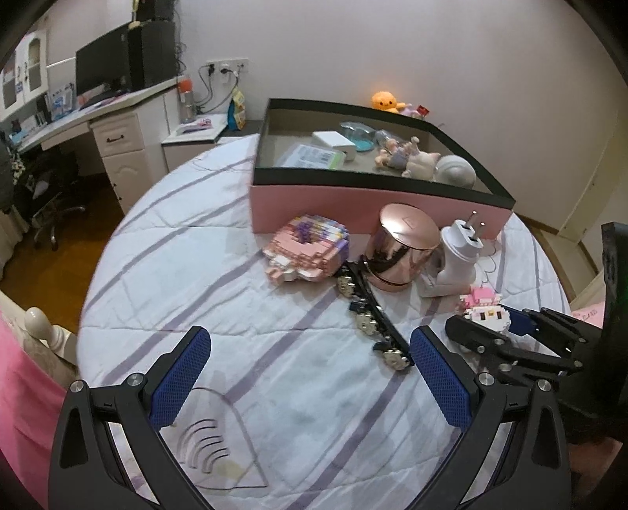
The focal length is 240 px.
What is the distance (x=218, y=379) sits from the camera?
11.7 cm

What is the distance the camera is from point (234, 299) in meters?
0.153

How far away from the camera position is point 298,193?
0.171 m

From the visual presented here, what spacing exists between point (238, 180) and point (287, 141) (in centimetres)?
11.6

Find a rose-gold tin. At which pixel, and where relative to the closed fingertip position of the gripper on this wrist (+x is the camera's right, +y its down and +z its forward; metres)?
[404,247], offset (0.061, -0.041, 0.013)

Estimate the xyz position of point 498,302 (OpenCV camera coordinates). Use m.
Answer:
(0.150, 0.035, 0.146)

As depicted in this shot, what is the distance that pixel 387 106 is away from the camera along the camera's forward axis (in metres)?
1.007

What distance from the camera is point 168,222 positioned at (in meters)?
0.192

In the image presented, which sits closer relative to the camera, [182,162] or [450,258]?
[450,258]

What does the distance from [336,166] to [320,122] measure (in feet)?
0.564

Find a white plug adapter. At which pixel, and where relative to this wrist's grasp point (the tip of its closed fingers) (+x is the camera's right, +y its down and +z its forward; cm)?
[459, 255], offset (10.9, -3.7, 1.9)

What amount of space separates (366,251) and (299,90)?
131.4 cm

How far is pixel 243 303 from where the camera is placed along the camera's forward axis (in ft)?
0.497

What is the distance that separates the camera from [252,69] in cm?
100.1

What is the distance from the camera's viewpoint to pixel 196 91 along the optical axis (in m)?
1.044

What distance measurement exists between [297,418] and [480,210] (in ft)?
0.792

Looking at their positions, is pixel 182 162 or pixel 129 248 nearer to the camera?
pixel 129 248

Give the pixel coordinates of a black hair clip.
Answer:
[369, 314]

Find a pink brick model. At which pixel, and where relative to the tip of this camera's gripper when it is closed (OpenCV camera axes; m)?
(310, 255), offset (0.002, -0.036, 0.022)

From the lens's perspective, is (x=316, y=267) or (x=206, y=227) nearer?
(x=316, y=267)

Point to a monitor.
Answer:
[106,75]

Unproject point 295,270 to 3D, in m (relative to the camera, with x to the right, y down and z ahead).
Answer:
(-0.008, 0.008, 0.156)
